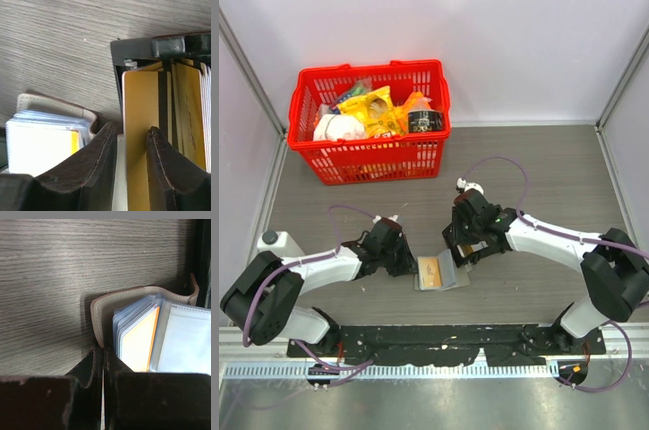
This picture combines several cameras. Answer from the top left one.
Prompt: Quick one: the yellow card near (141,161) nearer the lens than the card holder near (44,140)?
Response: Yes

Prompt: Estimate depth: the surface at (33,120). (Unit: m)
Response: It's roughly 0.219 m from the lens.

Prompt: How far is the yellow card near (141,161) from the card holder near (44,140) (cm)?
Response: Roughly 10.2 cm in a straight line.

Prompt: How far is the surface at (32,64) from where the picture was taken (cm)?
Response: I'd say 23.4 cm.

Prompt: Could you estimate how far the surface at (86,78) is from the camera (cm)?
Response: Its depth is about 21.7 cm.

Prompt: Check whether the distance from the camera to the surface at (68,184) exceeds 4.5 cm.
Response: Yes

